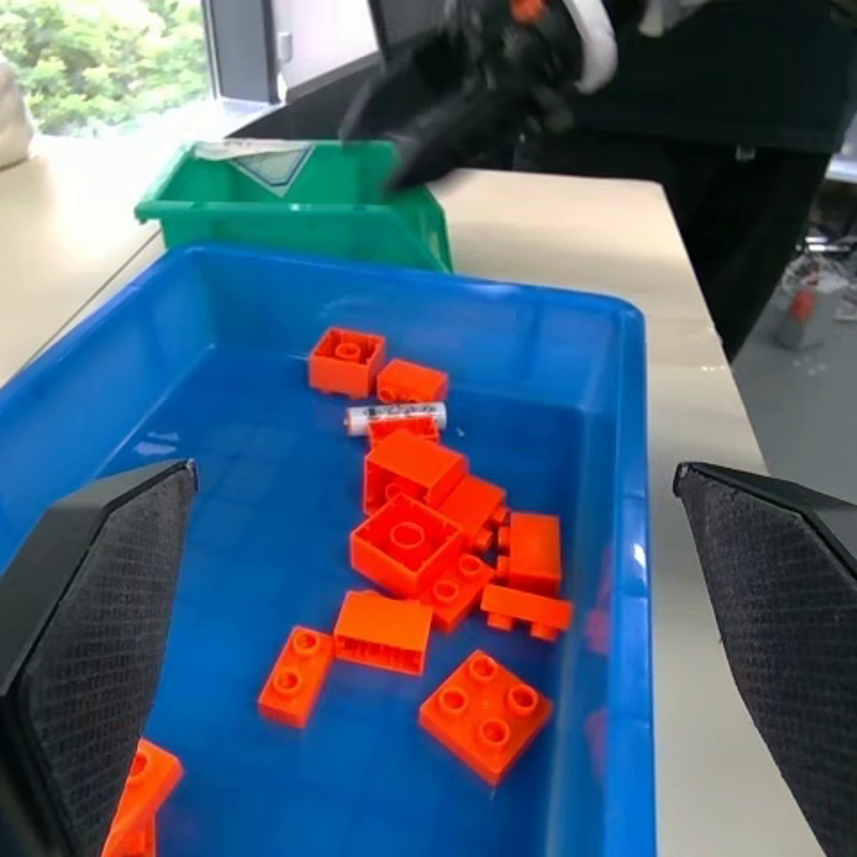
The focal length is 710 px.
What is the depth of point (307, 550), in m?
0.272
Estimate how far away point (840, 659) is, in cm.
6.7
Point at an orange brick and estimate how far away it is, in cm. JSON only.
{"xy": [486, 715], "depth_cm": 20.7}
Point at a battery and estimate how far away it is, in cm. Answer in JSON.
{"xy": [359, 418], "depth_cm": 31.4}
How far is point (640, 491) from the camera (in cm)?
21.8
